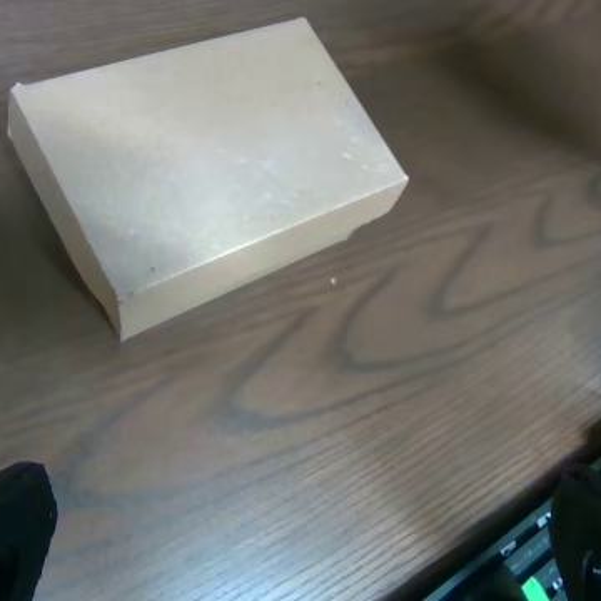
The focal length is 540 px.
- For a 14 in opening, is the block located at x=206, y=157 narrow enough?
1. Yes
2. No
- 1.
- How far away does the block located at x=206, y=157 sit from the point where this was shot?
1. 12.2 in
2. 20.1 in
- 1.
